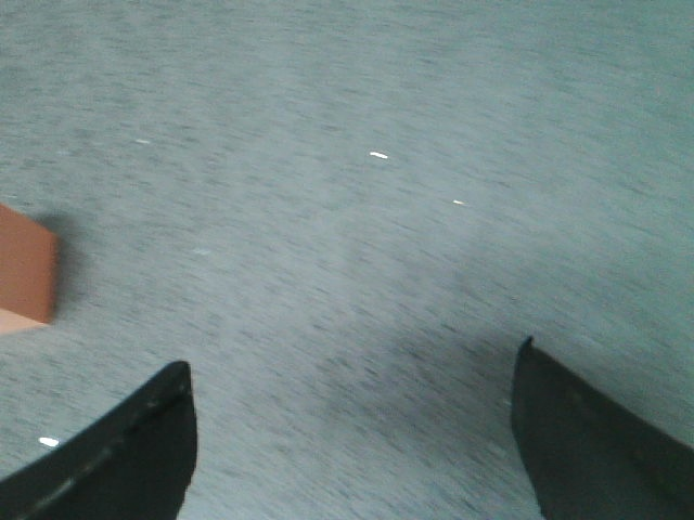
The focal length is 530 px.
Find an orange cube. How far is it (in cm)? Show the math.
Position in the image: (24, 275)
Endpoints: (29, 218), (29, 328)
Size in the image = 328 - 218 = 110 px
Physical size ≈ 6.5 cm
Distance = focal length × physical size / size in the image = 530 × 6.5 / 110 = 31.3 cm
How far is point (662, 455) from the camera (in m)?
0.073
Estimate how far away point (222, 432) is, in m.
0.290
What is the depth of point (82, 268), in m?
0.333
